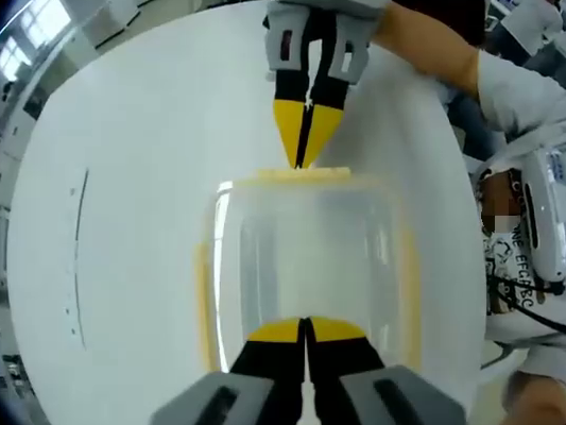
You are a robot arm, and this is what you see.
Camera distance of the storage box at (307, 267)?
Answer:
20.6 centimetres
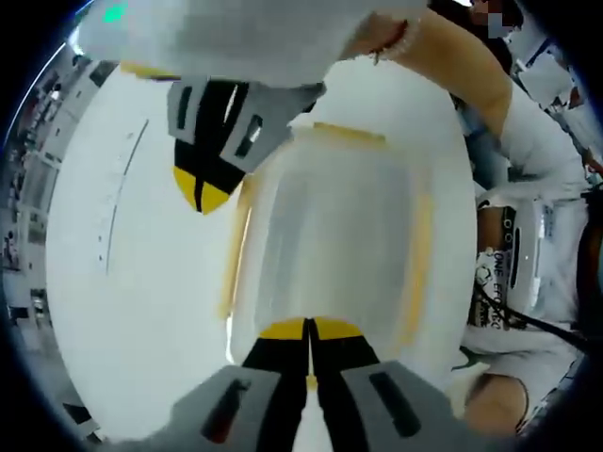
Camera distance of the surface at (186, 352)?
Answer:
18.3 centimetres
